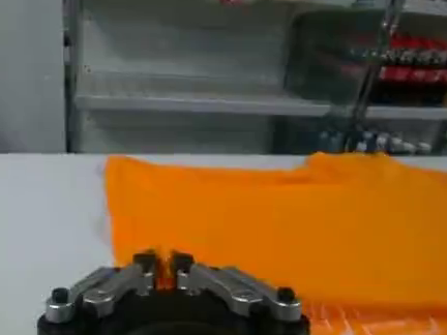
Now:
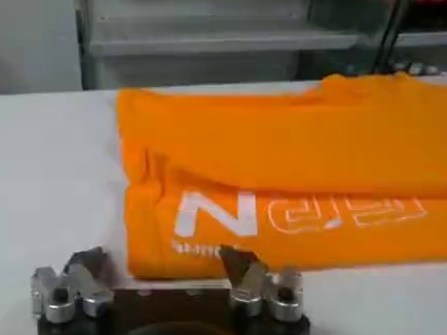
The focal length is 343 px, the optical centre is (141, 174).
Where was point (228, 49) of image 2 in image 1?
[210, 109]
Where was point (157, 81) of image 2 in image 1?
[139, 133]
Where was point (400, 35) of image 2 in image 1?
[369, 108]
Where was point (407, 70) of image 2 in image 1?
[374, 139]
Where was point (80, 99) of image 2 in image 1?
[66, 162]
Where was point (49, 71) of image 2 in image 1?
[31, 117]
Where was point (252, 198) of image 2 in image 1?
hidden
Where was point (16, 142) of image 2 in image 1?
out of view
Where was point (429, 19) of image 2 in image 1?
[392, 95]
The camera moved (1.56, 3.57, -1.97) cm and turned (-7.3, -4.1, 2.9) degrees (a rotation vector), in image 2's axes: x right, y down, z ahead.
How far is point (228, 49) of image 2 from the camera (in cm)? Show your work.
In image 1: (210, 109)
Lens distortion: small
Without the rotation = (210, 109) rotated by (7.3, 4.1, -2.9) degrees = (234, 56)
Disparity in y = 56 − 49 = 7 px, too small to triangulate
Depth by eye ≈ 111.6 cm
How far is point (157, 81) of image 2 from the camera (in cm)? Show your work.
In image 1: (139, 133)
Lens distortion: small
Without the rotation = (139, 133) rotated by (7.3, 4.1, -2.9) degrees = (161, 87)
Disparity in y = 87 − 81 = 6 px, too small to triangulate
Depth by eye ≈ 148.6 cm
